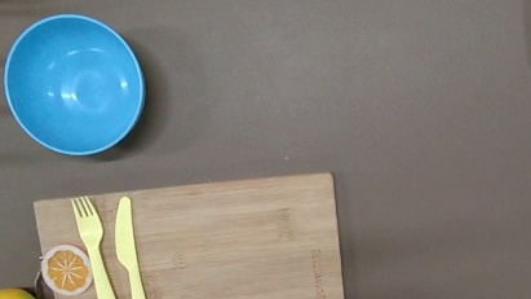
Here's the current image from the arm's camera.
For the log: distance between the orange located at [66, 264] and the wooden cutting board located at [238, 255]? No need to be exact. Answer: Roughly 8 in
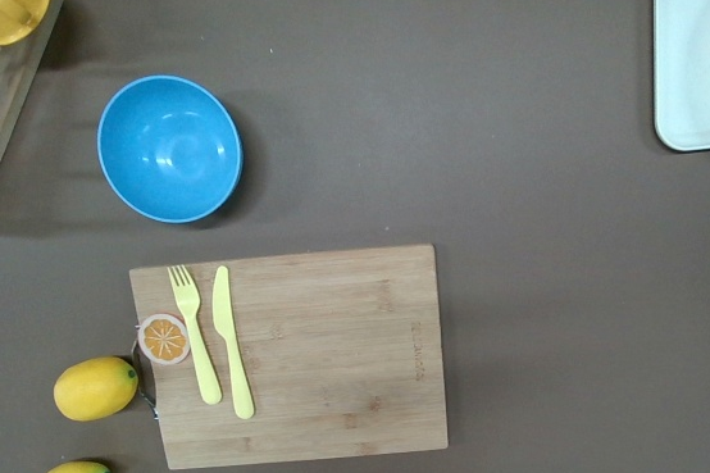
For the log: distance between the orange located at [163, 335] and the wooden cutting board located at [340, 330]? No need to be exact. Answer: Roughly 8 in
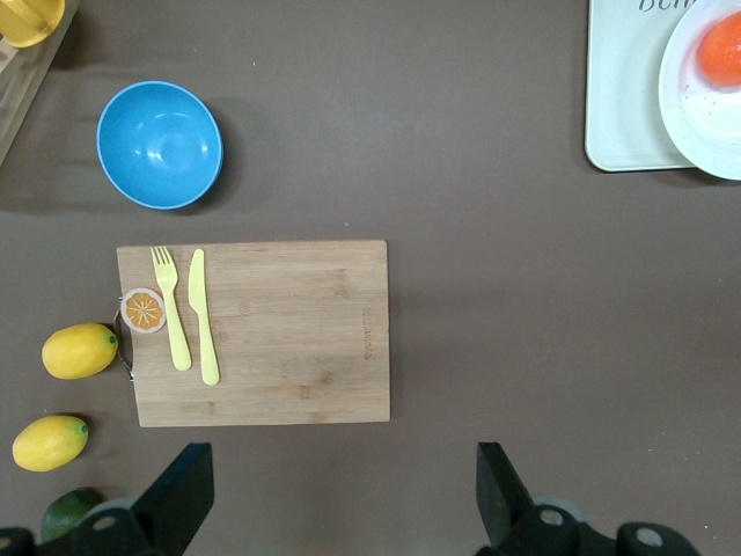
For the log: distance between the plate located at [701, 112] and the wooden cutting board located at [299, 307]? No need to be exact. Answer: Roughly 21 in
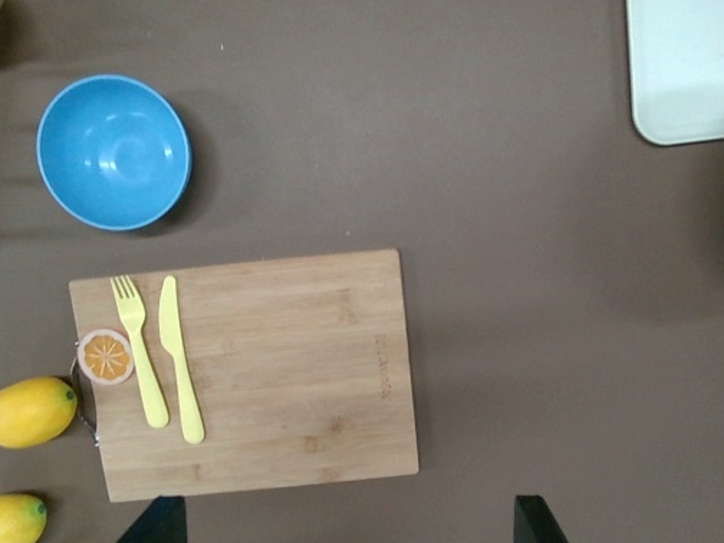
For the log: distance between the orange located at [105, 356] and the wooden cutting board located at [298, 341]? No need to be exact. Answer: Roughly 8 in
